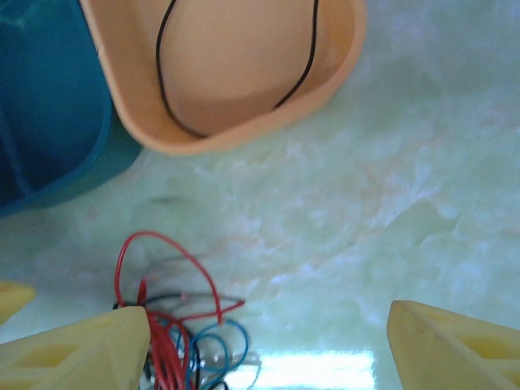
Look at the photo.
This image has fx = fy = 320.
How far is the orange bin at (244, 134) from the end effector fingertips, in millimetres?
It's 122 millimetres.
